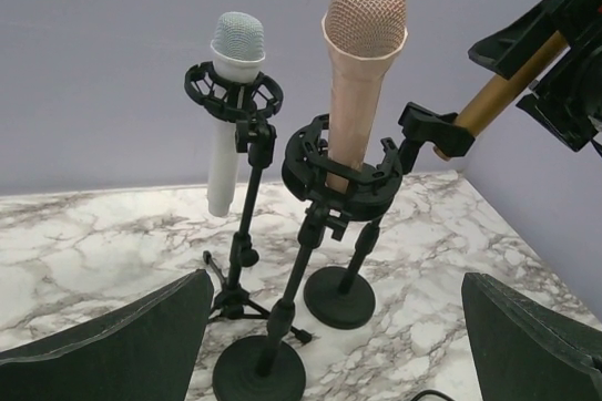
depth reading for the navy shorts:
Not found.
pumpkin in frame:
False.
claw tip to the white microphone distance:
12.3 inches.
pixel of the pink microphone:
(x=360, y=59)
